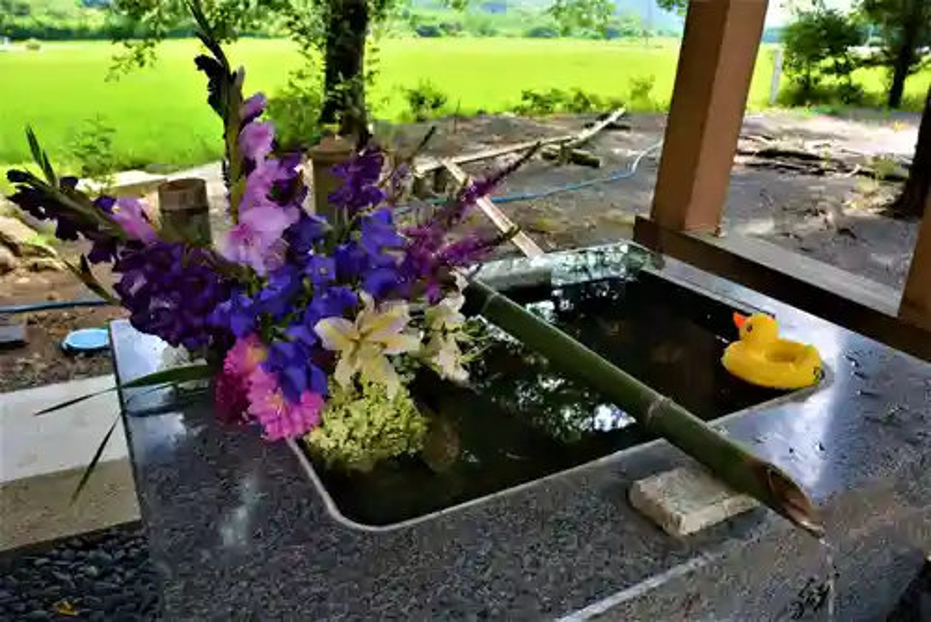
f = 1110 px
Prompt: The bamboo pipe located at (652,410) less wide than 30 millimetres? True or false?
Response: False.

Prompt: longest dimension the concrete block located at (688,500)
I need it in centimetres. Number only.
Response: 22.4

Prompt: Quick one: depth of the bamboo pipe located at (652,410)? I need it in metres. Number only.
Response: 2.043

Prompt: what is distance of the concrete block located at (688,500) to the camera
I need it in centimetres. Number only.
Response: 195.8

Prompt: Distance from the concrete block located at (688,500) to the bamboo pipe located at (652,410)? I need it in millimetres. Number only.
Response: 179

